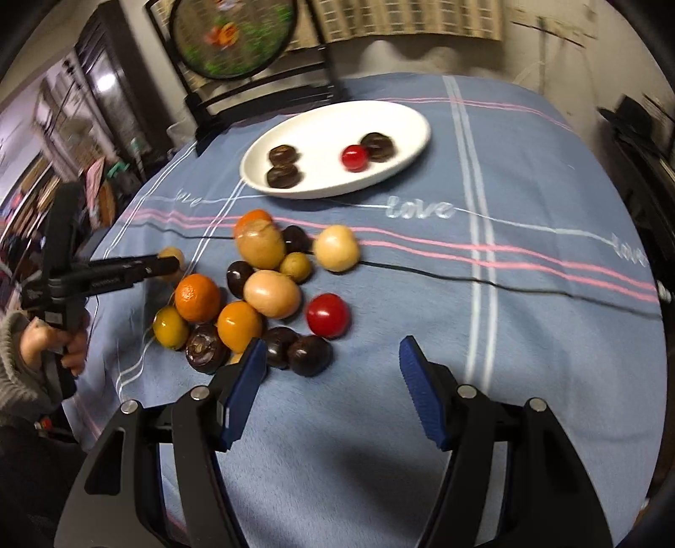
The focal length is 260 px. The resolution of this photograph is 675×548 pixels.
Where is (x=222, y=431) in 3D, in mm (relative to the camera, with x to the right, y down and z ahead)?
(-34, 48, 63)

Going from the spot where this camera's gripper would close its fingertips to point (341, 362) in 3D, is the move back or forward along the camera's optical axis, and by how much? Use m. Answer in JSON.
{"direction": "forward", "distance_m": 0.048}

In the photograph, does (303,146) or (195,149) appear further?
(195,149)

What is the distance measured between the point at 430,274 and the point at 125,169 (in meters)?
2.10

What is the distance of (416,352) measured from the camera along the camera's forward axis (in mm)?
101

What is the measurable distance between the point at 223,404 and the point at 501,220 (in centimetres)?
24.5

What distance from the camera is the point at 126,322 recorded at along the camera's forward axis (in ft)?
0.85

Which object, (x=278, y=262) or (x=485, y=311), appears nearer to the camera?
(x=485, y=311)

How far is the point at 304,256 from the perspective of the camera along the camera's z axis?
22.1cm

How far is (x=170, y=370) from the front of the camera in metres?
0.20

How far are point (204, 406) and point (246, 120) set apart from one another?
651 mm

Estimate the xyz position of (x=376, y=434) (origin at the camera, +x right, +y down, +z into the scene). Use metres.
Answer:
(0.027, 0.102, 0.142)

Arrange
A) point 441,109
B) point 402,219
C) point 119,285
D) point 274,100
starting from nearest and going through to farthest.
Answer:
point 119,285 < point 402,219 < point 441,109 < point 274,100

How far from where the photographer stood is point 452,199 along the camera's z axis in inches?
8.96

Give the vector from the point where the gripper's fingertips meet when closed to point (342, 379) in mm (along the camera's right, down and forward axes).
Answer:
(4, 36, 40)

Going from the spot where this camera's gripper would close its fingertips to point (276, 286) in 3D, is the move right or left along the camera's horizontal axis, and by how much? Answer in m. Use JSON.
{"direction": "left", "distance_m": 0.045}

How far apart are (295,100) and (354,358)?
50.8 centimetres

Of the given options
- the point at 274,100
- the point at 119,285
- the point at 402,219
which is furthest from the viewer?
the point at 274,100

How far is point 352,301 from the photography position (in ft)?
0.67

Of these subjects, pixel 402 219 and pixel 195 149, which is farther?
pixel 195 149

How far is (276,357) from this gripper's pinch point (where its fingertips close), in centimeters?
6.6

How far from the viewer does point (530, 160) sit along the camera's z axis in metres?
0.23

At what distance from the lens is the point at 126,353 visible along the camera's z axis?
0.748 feet

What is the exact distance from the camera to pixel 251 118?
20.75 inches

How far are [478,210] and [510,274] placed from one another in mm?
74

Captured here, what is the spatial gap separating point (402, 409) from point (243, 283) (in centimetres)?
16.2

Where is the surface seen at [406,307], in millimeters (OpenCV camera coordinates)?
(54, 24, 187)
